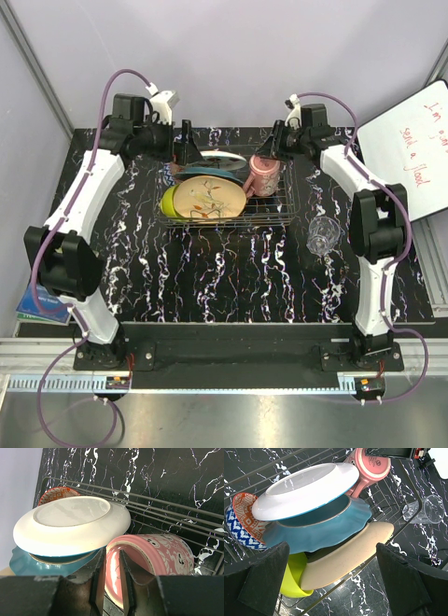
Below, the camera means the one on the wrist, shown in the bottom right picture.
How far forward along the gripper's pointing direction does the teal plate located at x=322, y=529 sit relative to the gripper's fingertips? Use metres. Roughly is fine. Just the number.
0.05
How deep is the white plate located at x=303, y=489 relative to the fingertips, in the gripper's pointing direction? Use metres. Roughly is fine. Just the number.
0.09
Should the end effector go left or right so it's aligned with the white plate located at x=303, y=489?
left
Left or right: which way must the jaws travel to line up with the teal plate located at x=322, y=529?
left
